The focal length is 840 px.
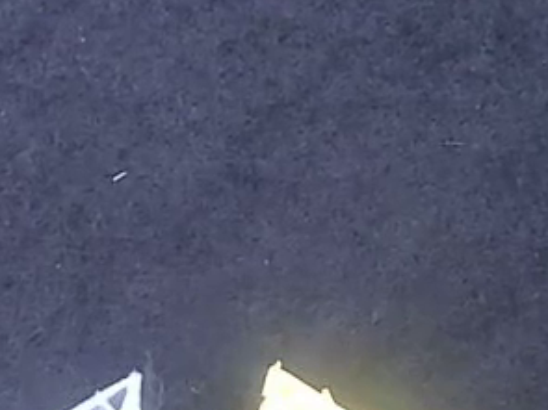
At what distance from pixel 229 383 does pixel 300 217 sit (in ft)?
0.106

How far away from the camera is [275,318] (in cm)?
15.0

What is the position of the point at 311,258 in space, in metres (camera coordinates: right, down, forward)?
(0.007, 0.010, 0.153)

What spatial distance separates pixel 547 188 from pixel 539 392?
0.125ft

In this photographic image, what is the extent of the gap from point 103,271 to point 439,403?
6.5 cm

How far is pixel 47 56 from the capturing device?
153 millimetres

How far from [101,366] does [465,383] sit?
66 mm

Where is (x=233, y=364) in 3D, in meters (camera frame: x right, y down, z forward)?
(-0.007, 0.028, 0.148)

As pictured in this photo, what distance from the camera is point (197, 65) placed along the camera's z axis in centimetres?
15.6

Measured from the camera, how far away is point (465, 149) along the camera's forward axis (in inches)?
6.31

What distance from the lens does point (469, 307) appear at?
155 millimetres

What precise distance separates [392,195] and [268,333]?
3.4cm

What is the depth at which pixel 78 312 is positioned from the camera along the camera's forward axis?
14.6cm

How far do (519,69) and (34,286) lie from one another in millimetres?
98

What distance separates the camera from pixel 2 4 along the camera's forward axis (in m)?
0.153

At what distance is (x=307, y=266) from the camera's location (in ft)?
0.500

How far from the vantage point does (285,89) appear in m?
0.158

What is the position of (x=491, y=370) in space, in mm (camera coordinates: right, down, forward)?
(40, 30, 154)
